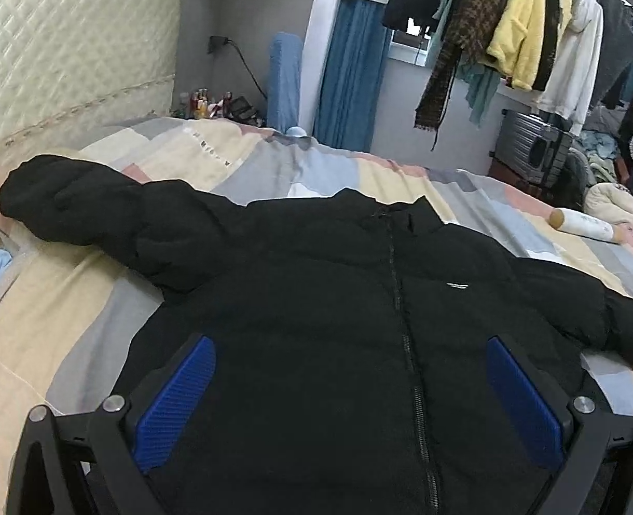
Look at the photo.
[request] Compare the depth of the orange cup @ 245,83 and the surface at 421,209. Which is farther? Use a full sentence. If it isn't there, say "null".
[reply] null
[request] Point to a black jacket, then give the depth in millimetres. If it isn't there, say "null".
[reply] 332,317, 345 mm
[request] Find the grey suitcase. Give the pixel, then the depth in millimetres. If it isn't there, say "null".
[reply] 534,146, 1511 mm
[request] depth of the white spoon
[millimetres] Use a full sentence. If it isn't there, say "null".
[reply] null
